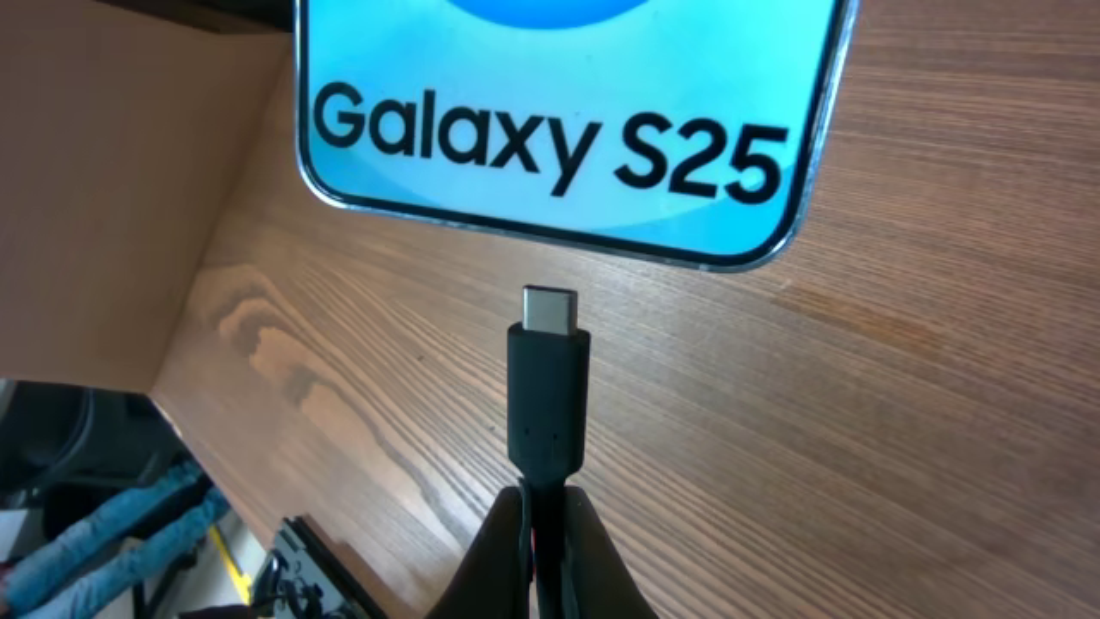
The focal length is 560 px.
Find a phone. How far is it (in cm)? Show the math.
Pixel: (605, 126)
Edge pixels: (298, 135), (824, 135)
Size in pixels = 824 − 298 = 526 px
True size ≈ 6.8 cm
Distance = focal length × true size ÷ size in pixels = 560 × 6.8 ÷ 526 = 7.2 cm
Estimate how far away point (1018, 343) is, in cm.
27.3
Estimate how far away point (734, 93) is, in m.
0.062
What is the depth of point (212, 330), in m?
0.723
